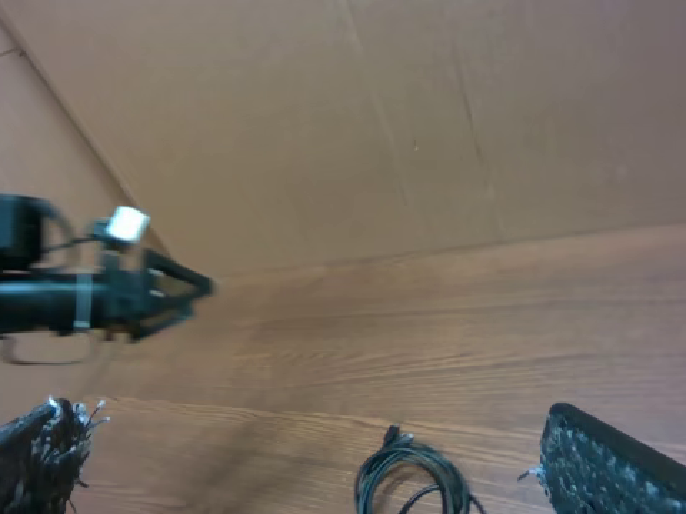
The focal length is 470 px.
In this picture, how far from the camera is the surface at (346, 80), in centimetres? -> 76.5 centimetres.
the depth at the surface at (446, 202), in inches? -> 33.7 inches.
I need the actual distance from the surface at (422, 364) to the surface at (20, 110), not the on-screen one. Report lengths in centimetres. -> 105.4 centimetres.
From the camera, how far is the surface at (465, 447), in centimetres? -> 59.2 centimetres.
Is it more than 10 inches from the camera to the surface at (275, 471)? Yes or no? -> Yes.
